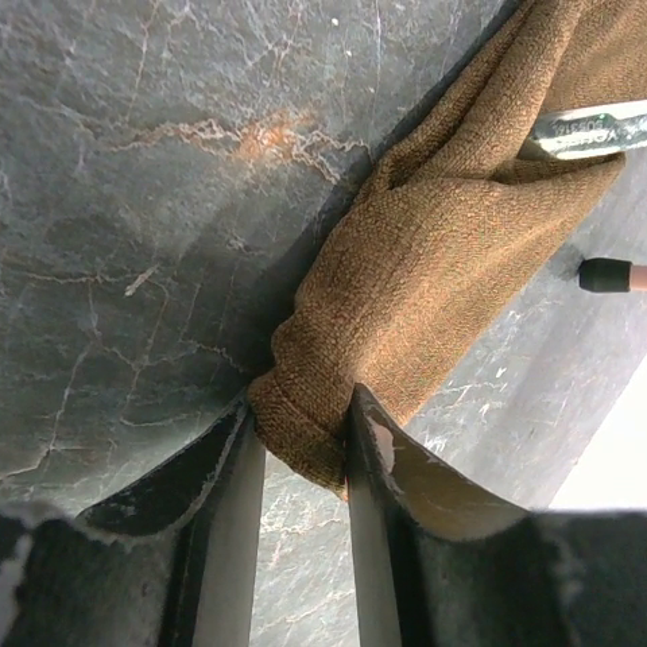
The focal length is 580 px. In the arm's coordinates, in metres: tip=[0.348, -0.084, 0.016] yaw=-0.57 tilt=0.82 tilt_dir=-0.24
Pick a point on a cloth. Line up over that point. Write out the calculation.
Cloth: pixel (465, 214)
Where the gripper would land: (274, 379)
Gap right in the picture: about 0.038 m
Gap up in the picture: about 0.042 m
Picture right, in the arm's axes = (cos(yaw), sin(yaw)) = (cos(-0.57), sin(-0.57)) = (0.842, -0.540)
Picture up, in the arm's axes = (-sin(yaw), cos(yaw)) = (0.540, 0.842)
Move = gap right * picture right + gap up * picture up = 0.038 * (0.842, -0.540) + 0.042 * (0.540, 0.842) = (0.055, 0.015) m
Goal = tip + move = (0.348, -0.084) + (0.055, 0.015) = (0.403, -0.069) m
Distance to move = sqrt(0.055^2 + 0.015^2) = 0.057 m
Lined up already (within 0.02 m)? 0.057 >= 0.02, so no
